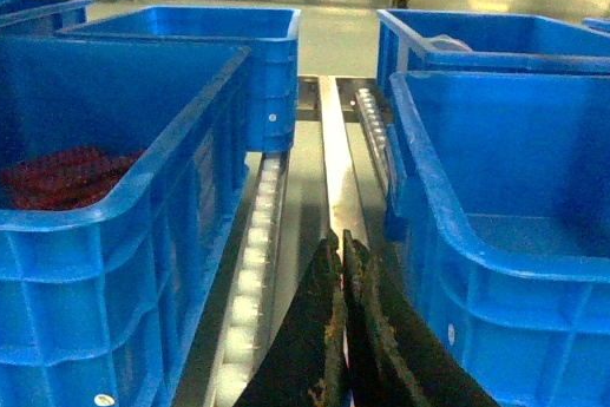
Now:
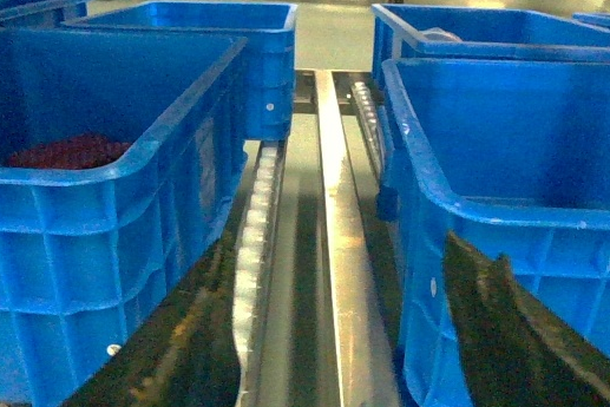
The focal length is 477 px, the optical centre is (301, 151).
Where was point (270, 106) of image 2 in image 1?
[273, 117]
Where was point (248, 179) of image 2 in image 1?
[249, 194]
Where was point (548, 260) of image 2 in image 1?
[583, 314]
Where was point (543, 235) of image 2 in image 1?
[579, 289]
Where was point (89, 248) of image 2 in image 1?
[72, 294]
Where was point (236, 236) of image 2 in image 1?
[237, 258]
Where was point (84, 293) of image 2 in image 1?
[68, 341]
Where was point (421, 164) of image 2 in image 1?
[439, 201]
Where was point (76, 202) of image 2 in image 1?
[57, 247]
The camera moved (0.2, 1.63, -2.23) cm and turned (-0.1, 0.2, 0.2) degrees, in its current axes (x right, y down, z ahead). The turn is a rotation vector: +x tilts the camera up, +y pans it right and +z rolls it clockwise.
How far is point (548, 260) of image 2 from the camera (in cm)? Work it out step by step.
In image 1: (583, 314)
Lens distortion: small
With the camera's turn undone = (583, 314) rotated by (0.1, -0.2, -0.2) degrees = (581, 312)
Parallax in y = 312 - 260 = 52 px
Pixels from centre = 312 - 151 = 161 px
Depth = (focal length * move down - pixels from centre * move ahead) / parallax = (477 * 1.63 - 161 * (-2.23)) / 52 = (777.51 - (-359.03)) / 52 = 1136.54 / 52 = 21.9 cm
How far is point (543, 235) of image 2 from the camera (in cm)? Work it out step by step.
In image 1: (579, 289)
Lens distortion: small
With the camera's turn undone = (579, 289) rotated by (0.1, -0.2, -0.2) degrees = (577, 287)
Parallax in y = 287 - 235 = 52 px
Pixels from centre = 287 - 151 = 136 px
Depth = (focal length * move down - pixels from centre * move ahead) / parallax = (477 * 1.63 - 136 * (-2.23)) / 52 = (777.51 - (-303.28)) / 52 = 1080.79 / 52 = 20.8 cm
